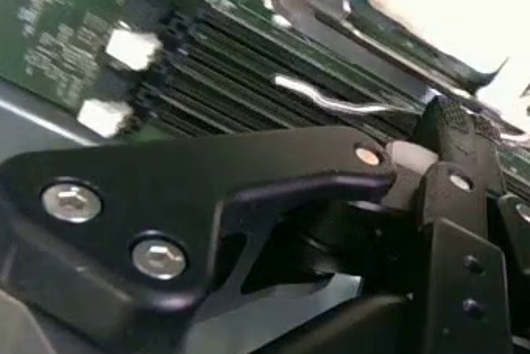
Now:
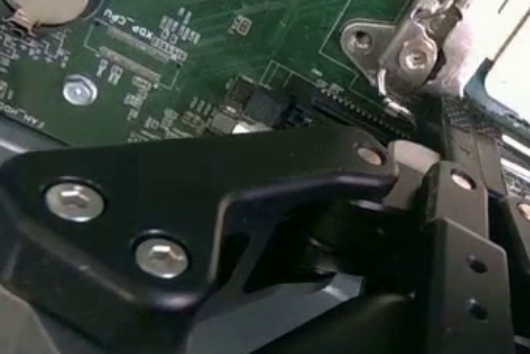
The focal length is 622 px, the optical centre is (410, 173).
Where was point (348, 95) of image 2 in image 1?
[239, 12]
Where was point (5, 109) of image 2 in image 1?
out of view
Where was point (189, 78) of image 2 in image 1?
out of view
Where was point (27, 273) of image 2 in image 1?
on the gripper
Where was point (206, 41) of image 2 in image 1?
out of view
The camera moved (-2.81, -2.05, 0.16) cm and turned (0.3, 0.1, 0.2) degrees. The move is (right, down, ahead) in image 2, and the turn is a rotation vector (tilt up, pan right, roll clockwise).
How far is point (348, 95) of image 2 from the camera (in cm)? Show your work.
Match in image 1: (239, 12)
Lens distortion: small
Corrected for the turn = (239, 12) rotated by (-0.3, -0.1, -0.2) degrees = (238, 16)
Disparity in x = 238 - 348 = -110 px
Pixels from centre = 238 - 410 = -172 px
Depth = (focal length * move right - pixels from centre * move ahead) / disparity = (622 * (-2.81) - (-172) * 0.16) / (-110) = (-1747.82 - (-27.52)) / (-110) = -1720.3 / (-110) = 15.6 cm
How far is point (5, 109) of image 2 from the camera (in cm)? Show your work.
Match in image 1: out of view, so can't triangulate
Depth ≈ 15.1 cm
